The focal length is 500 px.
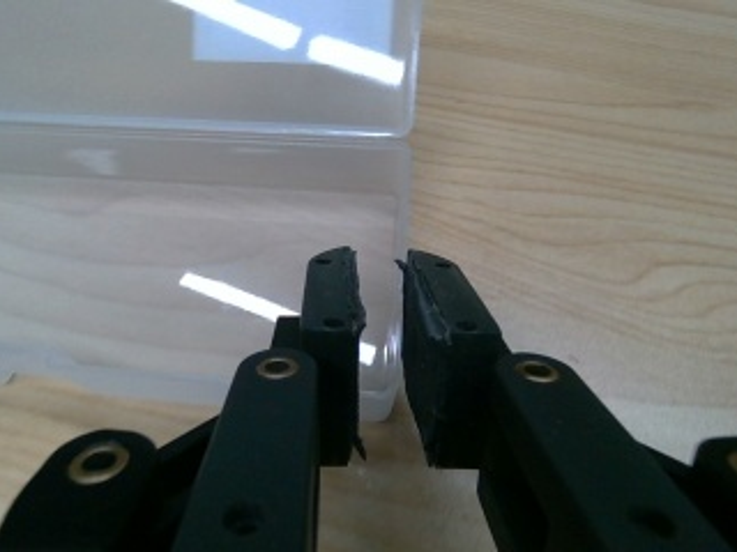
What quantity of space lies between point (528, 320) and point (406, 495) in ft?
0.173

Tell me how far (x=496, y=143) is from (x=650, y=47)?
0.257 ft

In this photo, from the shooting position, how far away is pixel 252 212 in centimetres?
14.3

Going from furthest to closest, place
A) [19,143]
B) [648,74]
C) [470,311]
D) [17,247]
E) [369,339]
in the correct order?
[648,74] > [19,143] > [17,247] > [369,339] > [470,311]

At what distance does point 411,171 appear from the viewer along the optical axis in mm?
155

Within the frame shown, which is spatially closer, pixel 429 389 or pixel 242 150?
pixel 429 389

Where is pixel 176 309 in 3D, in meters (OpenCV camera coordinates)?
(-0.046, 0.008, 0.118)

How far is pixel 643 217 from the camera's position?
14.7cm

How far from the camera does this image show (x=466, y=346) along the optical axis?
7.4cm

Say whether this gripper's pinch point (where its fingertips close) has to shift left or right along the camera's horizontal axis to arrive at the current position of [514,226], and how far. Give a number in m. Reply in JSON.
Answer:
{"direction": "right", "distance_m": 0.039}

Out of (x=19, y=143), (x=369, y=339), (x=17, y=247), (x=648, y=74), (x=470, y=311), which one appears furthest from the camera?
(x=648, y=74)

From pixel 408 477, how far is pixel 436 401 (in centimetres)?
4.1

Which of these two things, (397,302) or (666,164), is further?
(666,164)

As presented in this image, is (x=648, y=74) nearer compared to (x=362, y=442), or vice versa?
(x=362, y=442)

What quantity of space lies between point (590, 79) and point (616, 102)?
0.042ft

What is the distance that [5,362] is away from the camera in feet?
0.347

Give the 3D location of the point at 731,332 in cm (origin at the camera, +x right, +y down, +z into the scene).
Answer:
(9.0, 1.4, 12.9)

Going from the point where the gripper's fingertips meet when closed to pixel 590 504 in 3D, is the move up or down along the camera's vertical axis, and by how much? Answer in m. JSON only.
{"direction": "down", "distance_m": 0.016}

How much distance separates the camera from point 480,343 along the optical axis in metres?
0.074

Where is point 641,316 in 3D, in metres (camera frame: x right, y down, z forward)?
(0.069, 0.010, 0.131)

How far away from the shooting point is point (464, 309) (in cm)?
8.0

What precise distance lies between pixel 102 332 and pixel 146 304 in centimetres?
1.2

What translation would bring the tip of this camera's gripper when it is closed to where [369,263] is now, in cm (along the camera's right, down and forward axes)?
(-0.2, -1.0, 1.5)

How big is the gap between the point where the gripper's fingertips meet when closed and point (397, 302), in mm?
7

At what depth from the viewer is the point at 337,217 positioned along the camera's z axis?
0.142 meters

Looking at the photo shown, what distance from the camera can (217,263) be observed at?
0.128 metres
